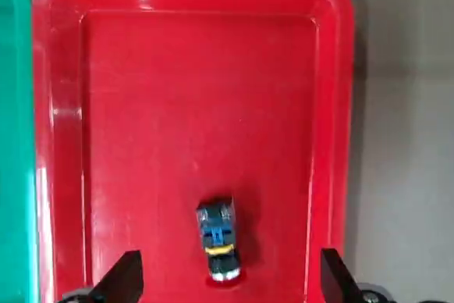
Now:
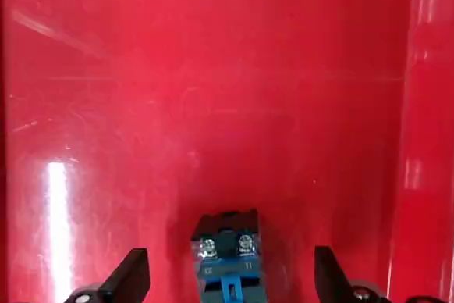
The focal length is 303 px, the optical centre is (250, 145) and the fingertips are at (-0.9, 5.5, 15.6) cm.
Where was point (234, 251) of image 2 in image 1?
[218, 216]
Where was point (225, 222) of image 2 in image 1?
[213, 203]
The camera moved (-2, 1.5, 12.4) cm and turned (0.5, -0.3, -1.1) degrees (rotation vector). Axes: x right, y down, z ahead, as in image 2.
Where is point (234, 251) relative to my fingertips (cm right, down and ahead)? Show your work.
Match in image 1: (218, 216)
Lens distortion: small
Corrected for the turn = (218, 216) rotated by (-0.5, 0.3, 1.1) degrees = (218, 218)
Disparity in y = 218 - 251 = -33 px
Pixels from centre = 218 - 145 = 73 px
Depth = (focal length * move down - pixels from centre * move ahead) / disparity = (303 * 1.5 - 73 * 12.4) / (-33) = (454.5 - 905.2) / (-33) = -450.7 / (-33) = 13.7 cm
Right of the camera = (x - centre x) * depth / focal length = (234 - 250) * 13.7 / 303 = -0.7 cm
Down from the camera = (y - centre y) * depth / focal length = (251 - 145) * 13.7 / 303 = 4.8 cm
From the fingertips = (right, down, depth) - fingertips = (-0.7, 4.8, 13.7) - (-0.9, 5.5, 15.6) = (0.2, -0.7, -1.9) cm
If I closed now, would that point be between the fingertips? yes
